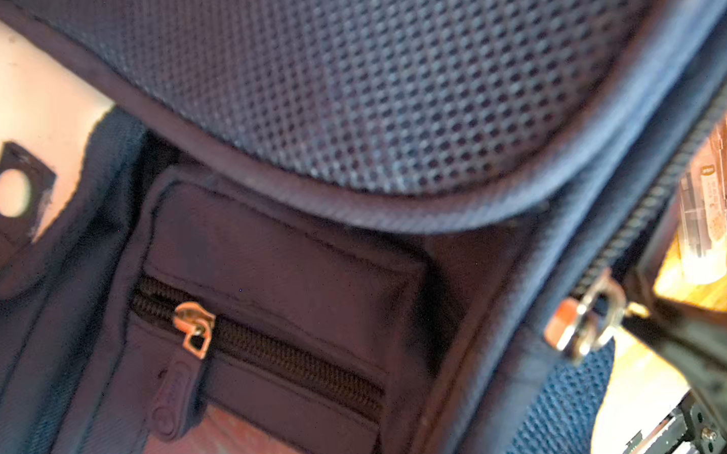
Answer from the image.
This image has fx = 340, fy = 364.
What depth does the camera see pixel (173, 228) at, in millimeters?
118 millimeters from the camera.

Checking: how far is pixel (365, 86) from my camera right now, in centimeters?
Looks like 5.9 centimeters.

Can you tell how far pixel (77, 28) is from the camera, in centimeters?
Around 9.6 centimeters.

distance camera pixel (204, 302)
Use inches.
Depth: 4.8 inches.

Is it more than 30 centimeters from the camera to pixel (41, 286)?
No.

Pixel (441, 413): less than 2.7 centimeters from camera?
No.

